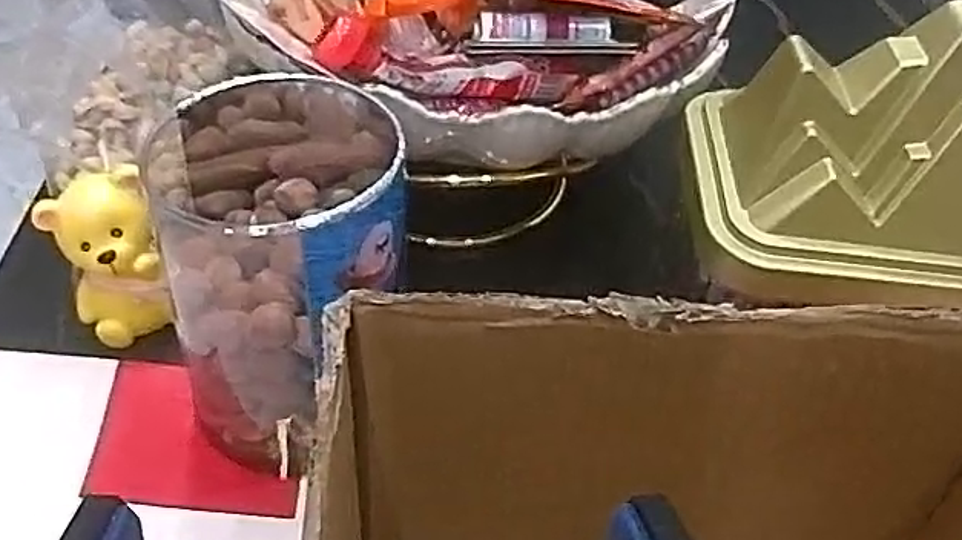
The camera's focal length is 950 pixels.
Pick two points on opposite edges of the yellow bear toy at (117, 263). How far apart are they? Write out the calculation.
True size ~ 8.5 cm
Edges: (74, 177), (151, 332)
Size in the image = sqrt((151 - 74)**2 + (332 - 177)**2) = 173 px
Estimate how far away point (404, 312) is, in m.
0.258
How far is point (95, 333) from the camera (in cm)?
46.2
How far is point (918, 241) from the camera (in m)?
0.338
